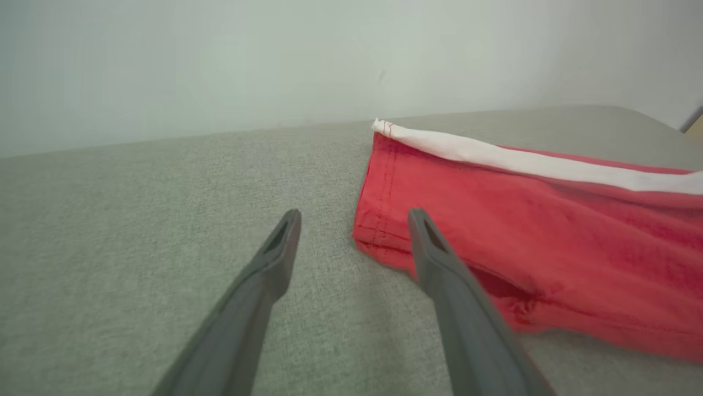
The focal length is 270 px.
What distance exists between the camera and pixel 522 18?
440 millimetres

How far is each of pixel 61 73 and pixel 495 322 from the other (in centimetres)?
49.8

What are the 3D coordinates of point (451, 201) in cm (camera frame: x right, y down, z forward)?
(6.6, -0.7, 17.8)

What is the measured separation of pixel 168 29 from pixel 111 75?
9.5cm

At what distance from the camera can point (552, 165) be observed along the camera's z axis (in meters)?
0.193

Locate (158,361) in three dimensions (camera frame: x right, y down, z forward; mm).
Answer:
(-81, 63, 108)

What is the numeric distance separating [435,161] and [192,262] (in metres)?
0.182

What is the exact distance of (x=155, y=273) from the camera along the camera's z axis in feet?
0.450

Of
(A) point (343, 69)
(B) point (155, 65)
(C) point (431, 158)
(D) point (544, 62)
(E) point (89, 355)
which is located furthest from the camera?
(D) point (544, 62)

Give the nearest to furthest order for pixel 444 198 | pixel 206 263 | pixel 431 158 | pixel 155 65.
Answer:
pixel 206 263 → pixel 444 198 → pixel 431 158 → pixel 155 65

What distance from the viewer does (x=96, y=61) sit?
30.8cm

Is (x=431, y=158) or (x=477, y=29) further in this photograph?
(x=477, y=29)

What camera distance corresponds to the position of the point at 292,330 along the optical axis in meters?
0.123

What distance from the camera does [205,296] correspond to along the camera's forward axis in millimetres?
130

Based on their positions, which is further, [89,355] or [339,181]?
[339,181]

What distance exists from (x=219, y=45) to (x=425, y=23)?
0.300 metres

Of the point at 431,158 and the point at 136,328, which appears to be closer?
the point at 136,328

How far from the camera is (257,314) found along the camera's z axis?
0.240 ft

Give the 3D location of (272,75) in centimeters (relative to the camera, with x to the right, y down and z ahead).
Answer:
(-11.4, -19.5, 38.2)

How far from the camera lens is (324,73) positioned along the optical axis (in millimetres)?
403

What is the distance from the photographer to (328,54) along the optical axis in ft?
1.269

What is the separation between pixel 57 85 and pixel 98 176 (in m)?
0.246

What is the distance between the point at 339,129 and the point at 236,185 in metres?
0.134
